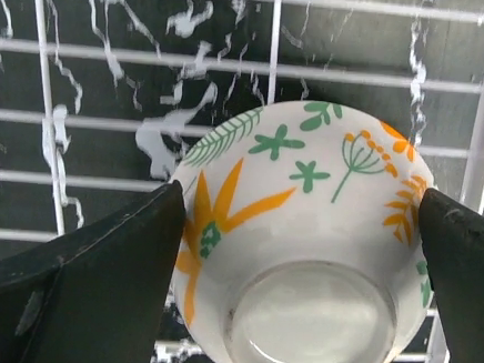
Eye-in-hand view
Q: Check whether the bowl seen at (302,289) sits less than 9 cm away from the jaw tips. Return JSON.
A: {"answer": true}
